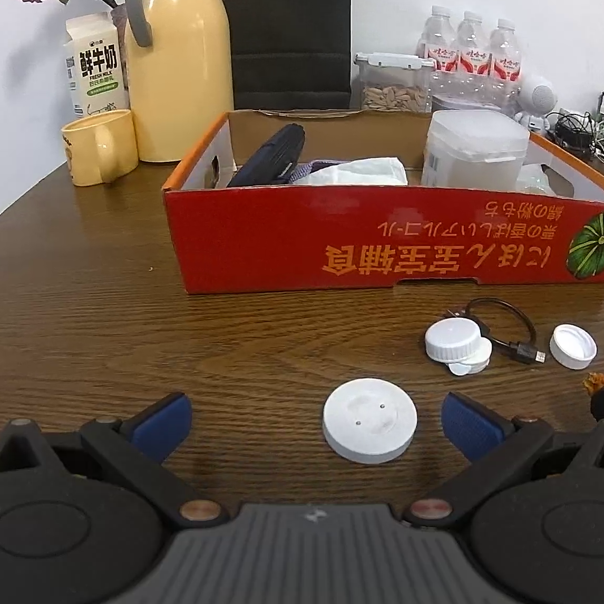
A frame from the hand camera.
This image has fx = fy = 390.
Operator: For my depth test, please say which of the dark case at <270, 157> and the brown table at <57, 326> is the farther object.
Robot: the dark case
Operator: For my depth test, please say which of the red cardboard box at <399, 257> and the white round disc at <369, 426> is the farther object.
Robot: the red cardboard box
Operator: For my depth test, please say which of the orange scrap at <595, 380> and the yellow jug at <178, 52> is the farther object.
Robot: the yellow jug
